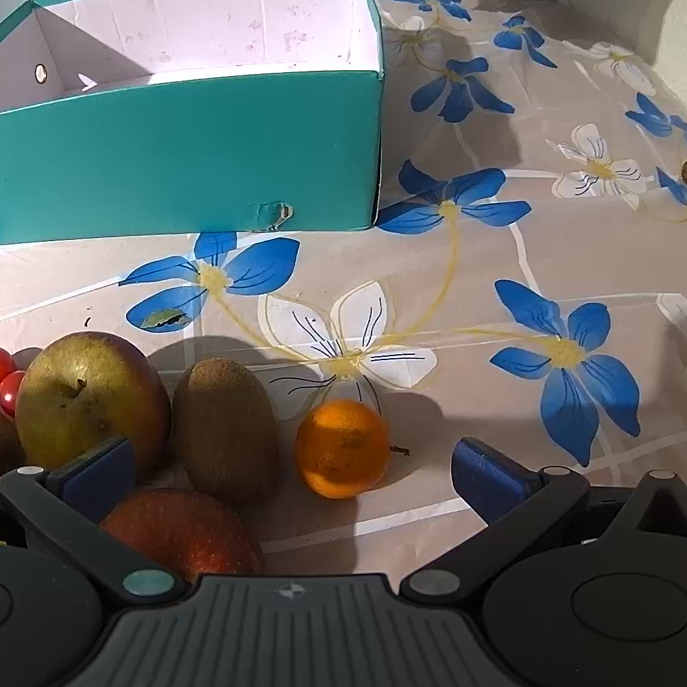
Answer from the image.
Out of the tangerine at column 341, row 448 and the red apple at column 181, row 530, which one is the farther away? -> The tangerine.
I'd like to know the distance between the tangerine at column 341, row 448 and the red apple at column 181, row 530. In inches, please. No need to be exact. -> Approximately 3 in.
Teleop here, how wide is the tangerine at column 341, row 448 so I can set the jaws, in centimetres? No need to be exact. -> Approximately 4 cm.
